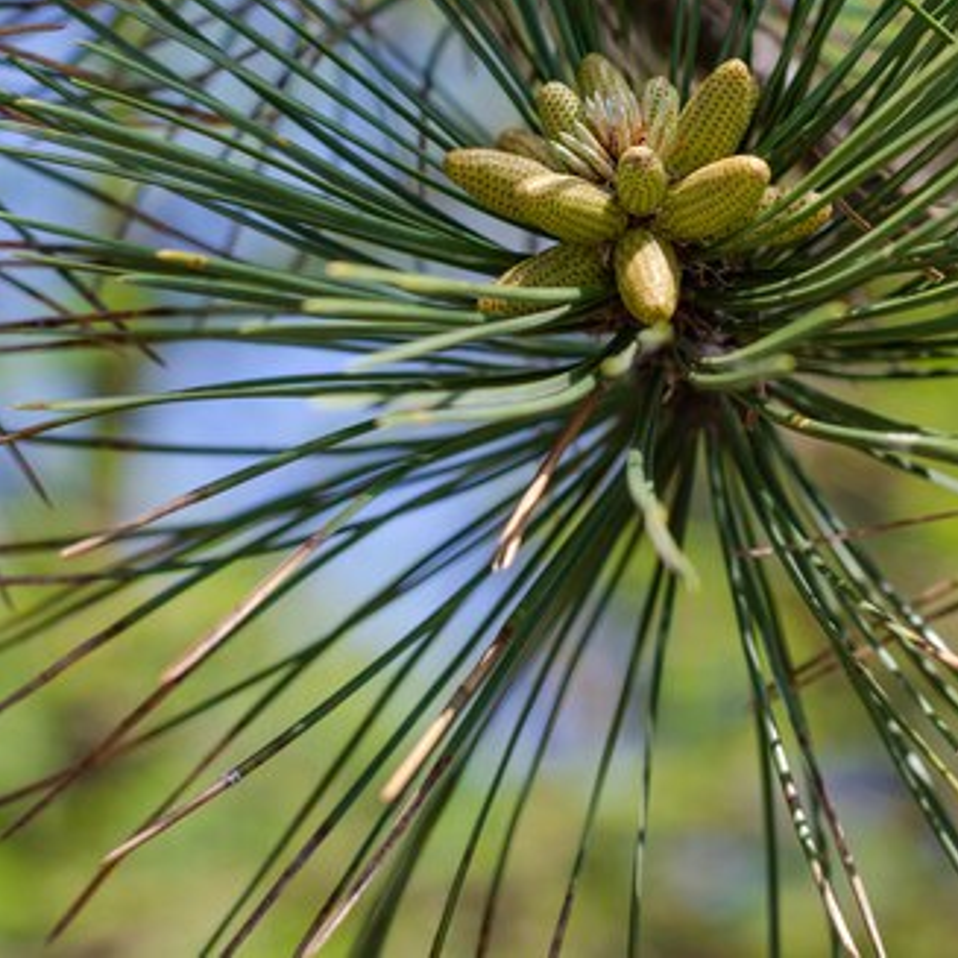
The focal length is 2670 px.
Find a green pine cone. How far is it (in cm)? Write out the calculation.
Location: (552, 273)
Edge pixels: (479, 303), (602, 256)
Apparent size = √((602 − 479)² + (303 − 256)²) = 132 px
Real size ≈ 1.8 cm
Depth = focal length × real size / apparent size = 2670 × 1.8 / 132 = 36.4 cm
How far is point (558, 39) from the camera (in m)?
0.40
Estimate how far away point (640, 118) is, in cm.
37.3
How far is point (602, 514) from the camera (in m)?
0.39
